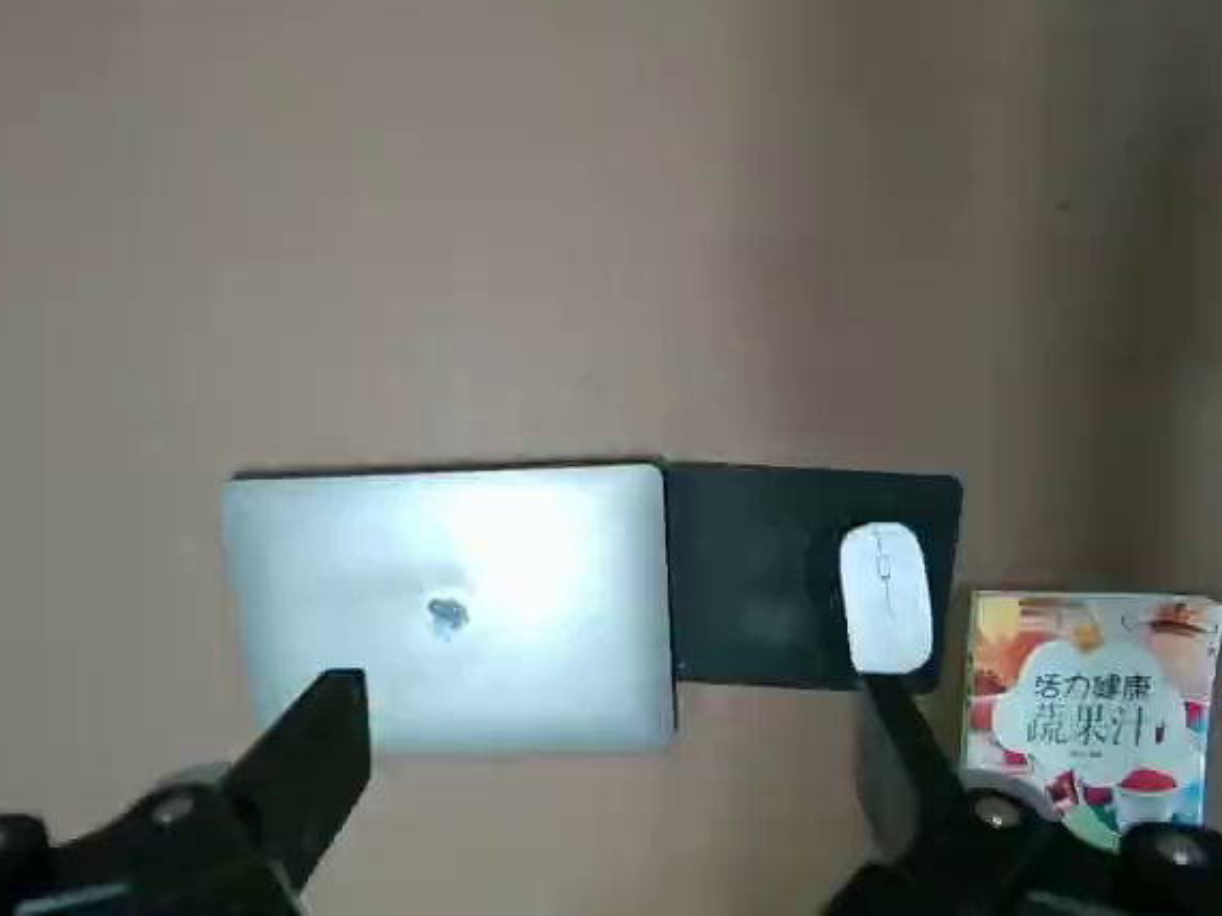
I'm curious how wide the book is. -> 0.177 meters
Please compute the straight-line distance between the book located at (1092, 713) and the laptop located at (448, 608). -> 0.464 meters
